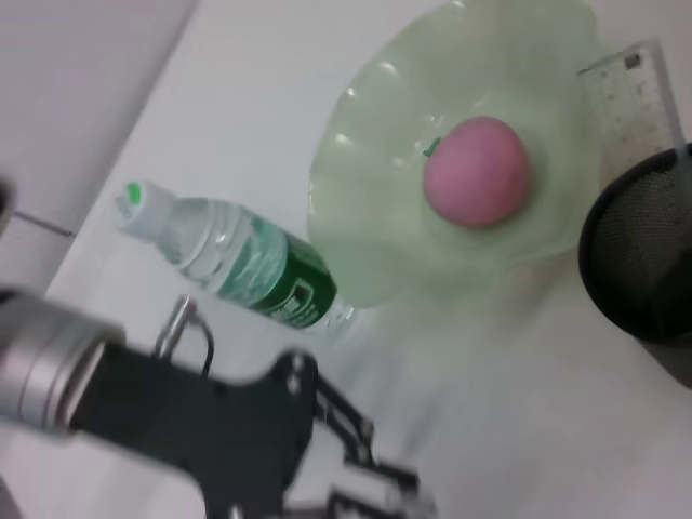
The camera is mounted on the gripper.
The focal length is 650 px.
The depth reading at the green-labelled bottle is 392 mm.
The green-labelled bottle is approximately 55 mm in width.
